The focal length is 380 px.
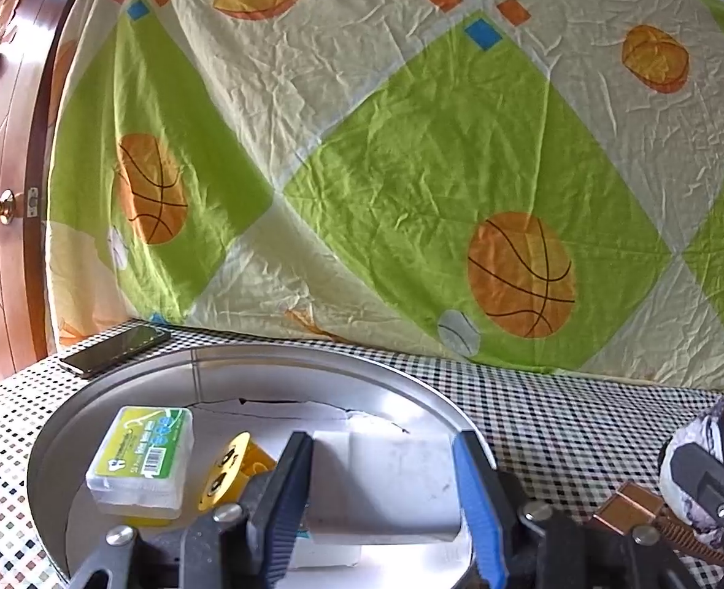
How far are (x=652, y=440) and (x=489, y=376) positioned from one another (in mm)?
227

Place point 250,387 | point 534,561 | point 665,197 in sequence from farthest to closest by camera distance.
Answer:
point 665,197 > point 250,387 > point 534,561

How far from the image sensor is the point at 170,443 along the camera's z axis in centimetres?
17.6

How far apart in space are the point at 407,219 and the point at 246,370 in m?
0.252

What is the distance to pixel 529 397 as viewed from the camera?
15.78 inches

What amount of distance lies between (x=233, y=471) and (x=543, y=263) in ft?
1.354

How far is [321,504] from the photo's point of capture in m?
0.097

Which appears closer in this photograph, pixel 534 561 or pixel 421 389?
pixel 534 561

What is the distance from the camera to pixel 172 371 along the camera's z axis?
0.280 m

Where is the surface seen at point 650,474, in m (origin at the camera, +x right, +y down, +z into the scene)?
(0.275, 0.161, 0.247)

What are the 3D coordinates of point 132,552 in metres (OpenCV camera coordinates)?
(-0.049, 0.050, 0.053)

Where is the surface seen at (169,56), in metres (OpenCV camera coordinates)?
(-0.288, -0.365, 0.424)

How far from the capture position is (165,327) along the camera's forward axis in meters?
0.517

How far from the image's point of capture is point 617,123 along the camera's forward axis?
373mm

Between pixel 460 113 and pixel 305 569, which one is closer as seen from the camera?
pixel 305 569

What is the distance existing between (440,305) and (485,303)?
5.8 cm

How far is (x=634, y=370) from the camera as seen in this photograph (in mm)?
454

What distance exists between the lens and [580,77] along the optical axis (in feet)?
1.205

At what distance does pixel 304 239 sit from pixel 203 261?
5.77 inches

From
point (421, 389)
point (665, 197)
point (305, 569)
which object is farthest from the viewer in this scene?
point (665, 197)

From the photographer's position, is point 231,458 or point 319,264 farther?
point 319,264

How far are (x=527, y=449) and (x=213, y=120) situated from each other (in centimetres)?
54.2

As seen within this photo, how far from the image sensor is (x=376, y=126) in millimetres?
417
